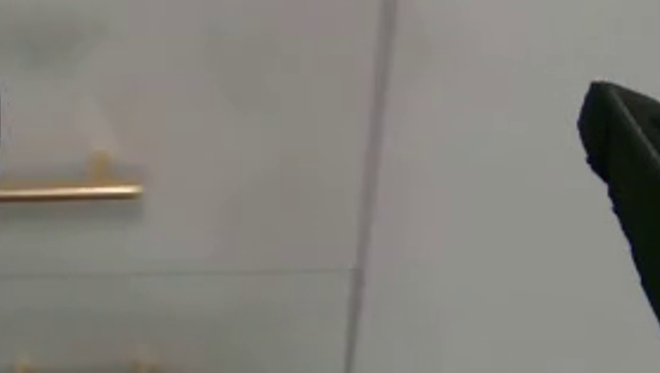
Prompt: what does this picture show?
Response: a blurry close-up of pale grey cabinet or drawer fronts with gold bar handles, and a black gripper part poking in at the right.

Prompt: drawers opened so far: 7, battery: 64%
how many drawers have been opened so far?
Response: 7 drawers

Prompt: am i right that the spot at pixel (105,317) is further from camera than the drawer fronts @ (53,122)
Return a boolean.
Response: True

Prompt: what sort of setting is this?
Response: in front of pale cabinets or drawers

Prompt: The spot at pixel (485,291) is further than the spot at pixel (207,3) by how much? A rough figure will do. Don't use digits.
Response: Twenty-one centimetres.

